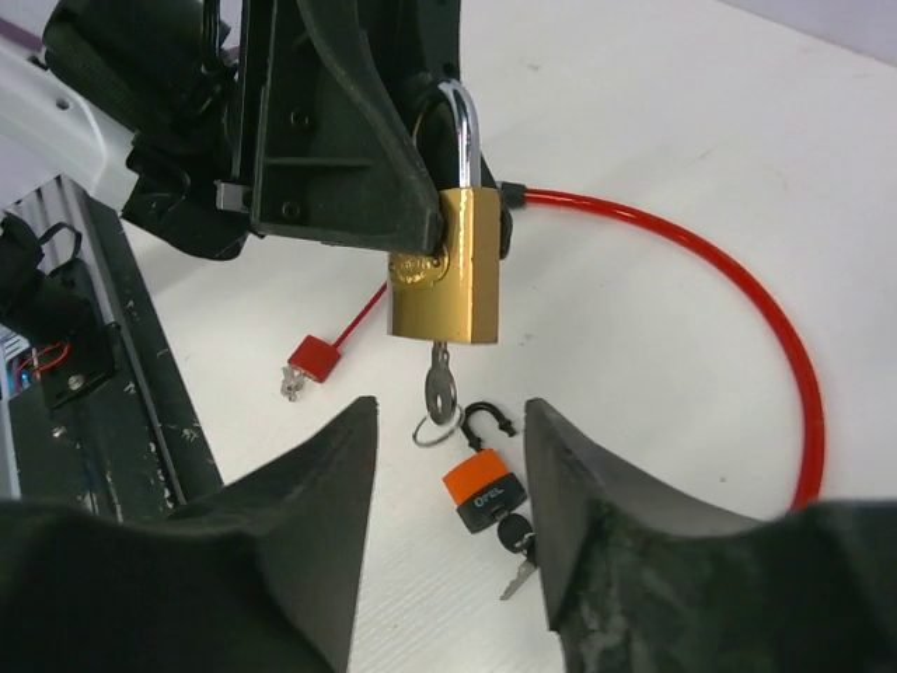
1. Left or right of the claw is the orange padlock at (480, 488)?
right
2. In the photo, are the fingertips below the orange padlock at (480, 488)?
no
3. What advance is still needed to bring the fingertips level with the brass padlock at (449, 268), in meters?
approx. 0.020 m
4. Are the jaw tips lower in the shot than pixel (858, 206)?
yes
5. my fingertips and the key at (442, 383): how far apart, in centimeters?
approx. 0.8 cm
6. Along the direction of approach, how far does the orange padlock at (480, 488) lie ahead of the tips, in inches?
approx. 3.0 in
